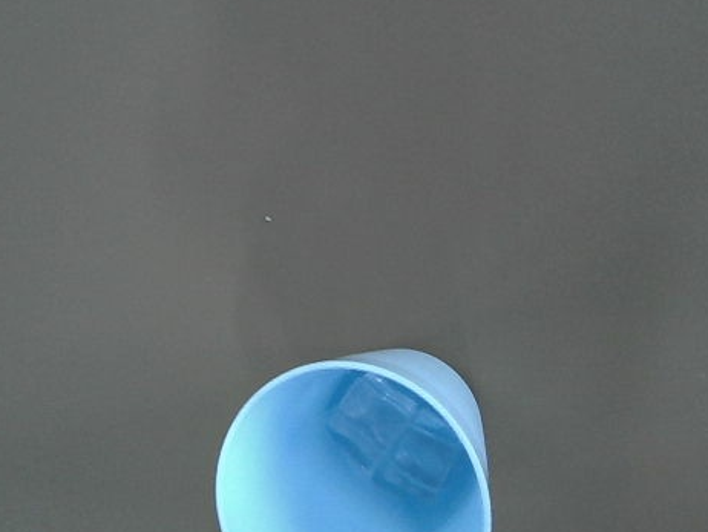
So how far away from us is pixel <635, 106> in this picture?
1) 35.2cm 2) 16.7cm 3) 24.2cm 4) 51.0cm
Answer:
3
Does pixel <514, 163> appear closer to the camera than pixel <16, 328> in this picture?
1) No 2) Yes
Answer:
2
Which of pixel <177, 282> and pixel <621, 31> is at the greater distance from the camera?
1) pixel <177, 282> 2) pixel <621, 31>
Answer:
1
Depth to pixel <169, 45>, please.
1) 28.7cm 2) 109.2cm 3) 44.8cm 4) 69.9cm
Answer:
1
In this picture, how far from the camera is pixel <477, 34>?
1) 203.4cm 2) 50.9cm 3) 101.8cm 4) 25.5cm
Answer:
4
I want to know how far pixel <514, 163> is from pixel <635, 106>.
1) 2.0cm 2) 0.9cm 3) 9.6cm 4) 4.4cm
Answer:
4
